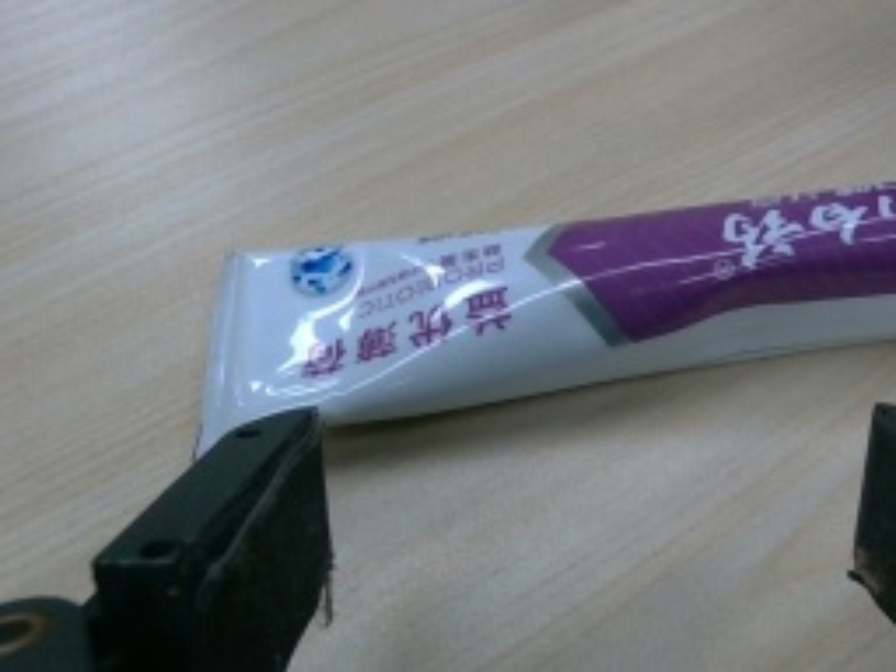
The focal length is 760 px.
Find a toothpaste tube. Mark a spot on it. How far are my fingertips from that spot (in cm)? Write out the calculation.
Where the fingertips would meet: pixel (600, 446), depth ≈ 11.4 cm
Toothpaste tube: pixel (372, 330), depth ≈ 13.7 cm
Forward = object depth - fingertip depth = 13.7 - 11.4 = 2.3 cm
Right of the fingertips ≈ -3.9 cm
Down from the fingertips ≈ -1.9 cm
Total distance = √(forward² + right² + down²) = √(2.3² + (-3.9)² + (-1.9)²) = 4.9 cm
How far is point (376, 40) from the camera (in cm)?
20.4
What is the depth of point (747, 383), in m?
0.150
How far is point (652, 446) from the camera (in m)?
0.143
